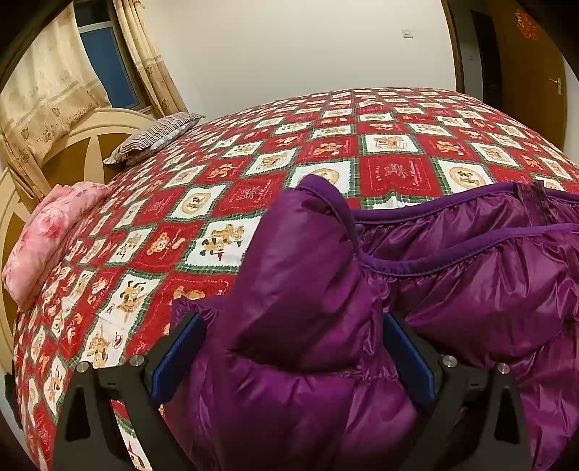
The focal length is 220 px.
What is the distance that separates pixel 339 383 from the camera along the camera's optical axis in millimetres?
77

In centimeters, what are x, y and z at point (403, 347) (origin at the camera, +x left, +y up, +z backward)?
(-4.8, -4.2, -7.6)

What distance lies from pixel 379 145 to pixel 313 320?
0.973ft

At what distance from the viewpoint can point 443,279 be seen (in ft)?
0.300

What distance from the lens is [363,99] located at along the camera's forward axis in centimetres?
57.6

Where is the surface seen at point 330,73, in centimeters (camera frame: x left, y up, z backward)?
(-33.7, 136.8, -133.7)

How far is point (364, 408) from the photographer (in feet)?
0.218

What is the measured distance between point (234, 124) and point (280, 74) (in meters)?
1.156

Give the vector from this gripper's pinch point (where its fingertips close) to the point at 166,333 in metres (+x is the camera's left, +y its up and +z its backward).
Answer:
(0.101, -0.038, -0.026)

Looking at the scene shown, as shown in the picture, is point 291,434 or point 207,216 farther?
point 207,216

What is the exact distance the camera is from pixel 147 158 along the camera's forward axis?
0.891m

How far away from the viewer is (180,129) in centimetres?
102.4

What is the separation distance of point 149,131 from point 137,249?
102.8cm

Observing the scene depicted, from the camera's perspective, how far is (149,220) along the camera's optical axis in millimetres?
316

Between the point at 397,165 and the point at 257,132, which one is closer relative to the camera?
the point at 397,165

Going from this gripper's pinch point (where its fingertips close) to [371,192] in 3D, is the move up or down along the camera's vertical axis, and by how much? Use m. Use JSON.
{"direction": "up", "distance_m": 0.089}

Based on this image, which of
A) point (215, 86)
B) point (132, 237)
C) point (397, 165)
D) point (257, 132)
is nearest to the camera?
point (397, 165)

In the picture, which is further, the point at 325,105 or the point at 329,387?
the point at 325,105

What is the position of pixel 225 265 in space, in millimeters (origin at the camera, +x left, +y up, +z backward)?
(56, -17, -195)

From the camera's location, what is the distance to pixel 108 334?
16.3 centimetres

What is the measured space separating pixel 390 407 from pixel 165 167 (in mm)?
693

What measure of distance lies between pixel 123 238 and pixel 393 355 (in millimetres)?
399

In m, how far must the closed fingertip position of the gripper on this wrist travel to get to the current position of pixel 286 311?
0.053

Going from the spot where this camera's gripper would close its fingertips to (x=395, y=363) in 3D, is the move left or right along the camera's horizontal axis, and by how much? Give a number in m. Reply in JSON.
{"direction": "right", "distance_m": 0.048}

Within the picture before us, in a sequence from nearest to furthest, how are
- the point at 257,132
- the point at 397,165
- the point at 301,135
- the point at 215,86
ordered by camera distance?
the point at 397,165 → the point at 301,135 → the point at 257,132 → the point at 215,86

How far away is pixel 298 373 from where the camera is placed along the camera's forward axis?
8.1 cm

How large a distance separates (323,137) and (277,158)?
3.86 inches
